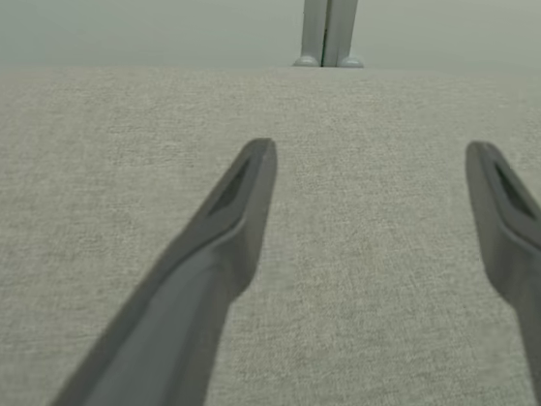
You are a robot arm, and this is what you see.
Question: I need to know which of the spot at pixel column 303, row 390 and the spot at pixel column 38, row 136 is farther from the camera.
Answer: The spot at pixel column 38, row 136.

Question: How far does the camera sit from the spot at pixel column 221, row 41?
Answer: About 25.8 in.

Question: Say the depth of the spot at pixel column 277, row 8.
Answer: About 24.7 in.

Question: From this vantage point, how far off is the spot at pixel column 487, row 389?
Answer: About 6.9 in.

